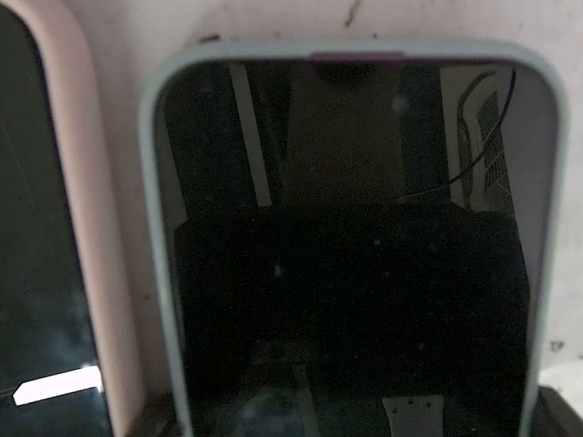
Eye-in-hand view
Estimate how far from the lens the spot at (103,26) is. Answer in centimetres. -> Looks like 7.5 cm.
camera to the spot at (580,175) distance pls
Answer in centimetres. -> About 8.4 cm.
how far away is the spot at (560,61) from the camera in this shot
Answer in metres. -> It's roughly 0.075 m from the lens.
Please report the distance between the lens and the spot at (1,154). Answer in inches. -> Around 3.1 in.
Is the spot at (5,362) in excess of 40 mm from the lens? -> Yes
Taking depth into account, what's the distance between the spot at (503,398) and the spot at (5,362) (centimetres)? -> About 10.1 cm, straight-line.
